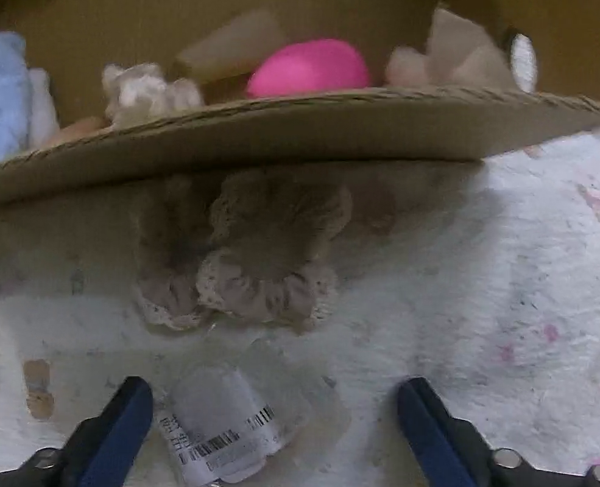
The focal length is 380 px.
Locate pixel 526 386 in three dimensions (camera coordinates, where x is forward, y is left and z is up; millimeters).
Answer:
(94, -70, -41)

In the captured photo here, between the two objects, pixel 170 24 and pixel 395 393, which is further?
pixel 170 24

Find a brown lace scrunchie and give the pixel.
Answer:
(246, 252)

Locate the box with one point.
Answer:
[279, 130]

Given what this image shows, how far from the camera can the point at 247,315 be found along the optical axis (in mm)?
115

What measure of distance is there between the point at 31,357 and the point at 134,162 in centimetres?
11.6

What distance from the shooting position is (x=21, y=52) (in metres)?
0.133

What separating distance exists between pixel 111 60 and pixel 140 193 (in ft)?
0.262

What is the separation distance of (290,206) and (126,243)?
6.8 centimetres

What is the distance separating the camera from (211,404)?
0.108 meters

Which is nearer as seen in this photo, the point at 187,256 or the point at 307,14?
the point at 187,256

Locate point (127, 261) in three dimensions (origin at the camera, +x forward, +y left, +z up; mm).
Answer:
(136, 67, -6)

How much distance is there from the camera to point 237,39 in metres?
0.133

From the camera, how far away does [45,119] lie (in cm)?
14.5

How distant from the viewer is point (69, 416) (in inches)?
4.88

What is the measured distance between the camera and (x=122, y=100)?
0.390ft

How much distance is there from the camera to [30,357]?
134mm

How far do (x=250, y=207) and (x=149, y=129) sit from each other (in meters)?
0.065

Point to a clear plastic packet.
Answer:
(228, 431)
